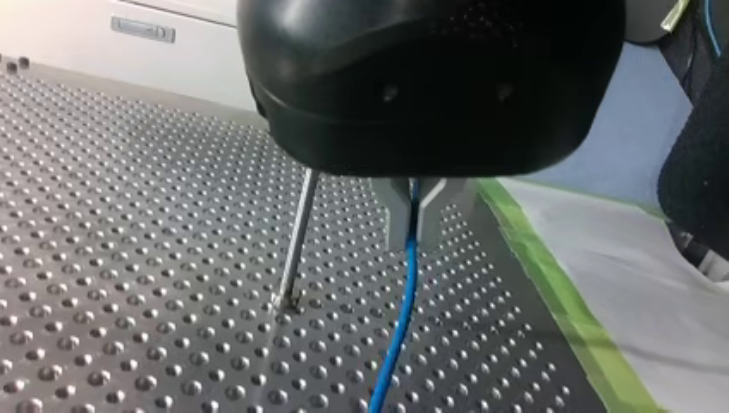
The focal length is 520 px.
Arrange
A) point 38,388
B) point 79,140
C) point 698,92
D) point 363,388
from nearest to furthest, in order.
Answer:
1. point 38,388
2. point 363,388
3. point 79,140
4. point 698,92

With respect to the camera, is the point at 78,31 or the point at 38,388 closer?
the point at 38,388

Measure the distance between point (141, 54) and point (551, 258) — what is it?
2.989 ft

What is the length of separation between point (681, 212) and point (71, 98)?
765 mm

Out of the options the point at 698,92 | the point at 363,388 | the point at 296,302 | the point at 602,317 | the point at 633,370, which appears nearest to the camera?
the point at 363,388

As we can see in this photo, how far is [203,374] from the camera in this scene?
251mm

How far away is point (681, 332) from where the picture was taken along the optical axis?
0.441 metres

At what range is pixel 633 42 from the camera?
3.641 feet

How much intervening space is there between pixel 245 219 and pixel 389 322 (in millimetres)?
144

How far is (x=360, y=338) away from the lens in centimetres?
30.7

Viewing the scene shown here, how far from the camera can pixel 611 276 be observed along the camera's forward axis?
49.9 cm

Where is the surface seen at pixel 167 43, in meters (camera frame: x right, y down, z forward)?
(-0.401, -0.354, 1.038)

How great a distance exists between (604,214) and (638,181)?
26.2cm

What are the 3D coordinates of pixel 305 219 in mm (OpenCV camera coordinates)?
(-37, -2, 294)

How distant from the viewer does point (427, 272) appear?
1.311 feet

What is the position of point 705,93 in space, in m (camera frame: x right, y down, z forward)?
(0.462, -0.178, 0.722)

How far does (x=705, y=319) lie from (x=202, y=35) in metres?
0.966

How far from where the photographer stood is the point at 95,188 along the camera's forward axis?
383mm

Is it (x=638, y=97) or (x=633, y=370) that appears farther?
(x=638, y=97)

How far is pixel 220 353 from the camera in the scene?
26.7cm

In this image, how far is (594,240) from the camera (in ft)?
1.880

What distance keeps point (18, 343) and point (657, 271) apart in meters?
0.578

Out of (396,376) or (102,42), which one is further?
(102,42)
